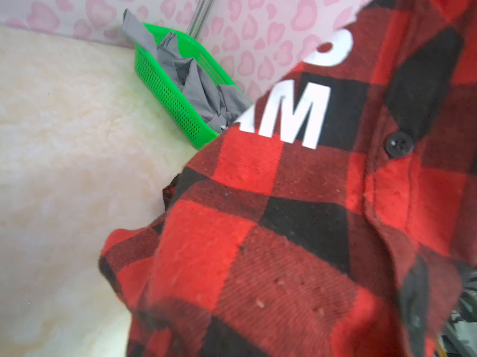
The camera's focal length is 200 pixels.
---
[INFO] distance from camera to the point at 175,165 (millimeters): 467
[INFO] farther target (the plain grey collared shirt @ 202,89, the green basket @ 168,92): plain grey collared shirt
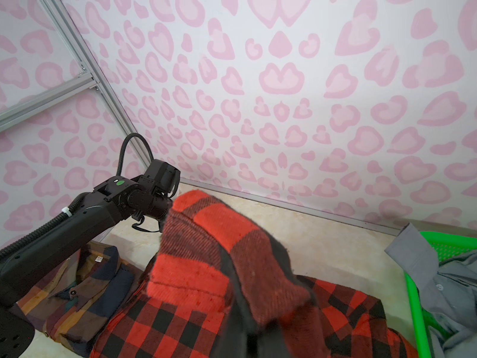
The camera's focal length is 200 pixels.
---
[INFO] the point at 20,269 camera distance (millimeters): 301
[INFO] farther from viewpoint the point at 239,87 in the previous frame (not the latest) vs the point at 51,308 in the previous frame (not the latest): point at 239,87 in the previous frame (not the latest)
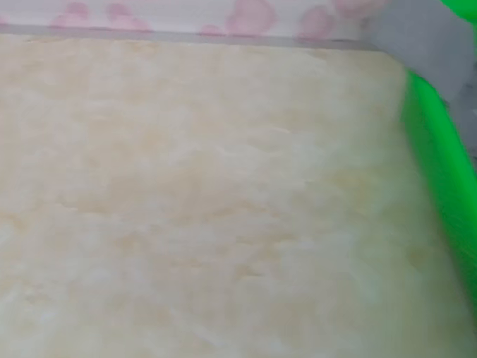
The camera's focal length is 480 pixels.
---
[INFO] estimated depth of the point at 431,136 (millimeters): 386
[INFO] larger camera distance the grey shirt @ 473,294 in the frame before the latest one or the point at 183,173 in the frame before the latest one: point at 183,173 in the frame before the latest one
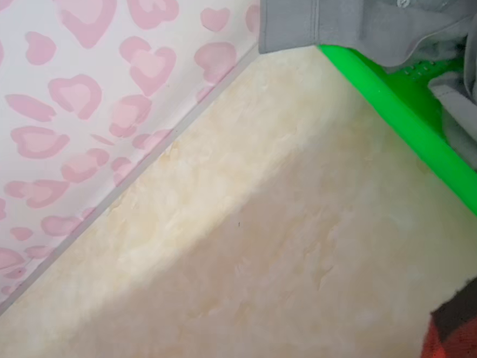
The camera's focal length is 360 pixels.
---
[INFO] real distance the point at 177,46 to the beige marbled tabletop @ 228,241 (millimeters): 239
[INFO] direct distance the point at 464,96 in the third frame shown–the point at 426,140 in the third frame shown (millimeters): 69
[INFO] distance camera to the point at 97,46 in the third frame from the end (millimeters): 608
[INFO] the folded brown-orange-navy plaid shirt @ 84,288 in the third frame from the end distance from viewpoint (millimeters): 553
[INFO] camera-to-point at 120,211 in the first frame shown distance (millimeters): 345
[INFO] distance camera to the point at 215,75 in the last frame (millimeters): 529
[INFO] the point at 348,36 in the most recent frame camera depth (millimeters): 291
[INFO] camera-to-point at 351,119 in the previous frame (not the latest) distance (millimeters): 513
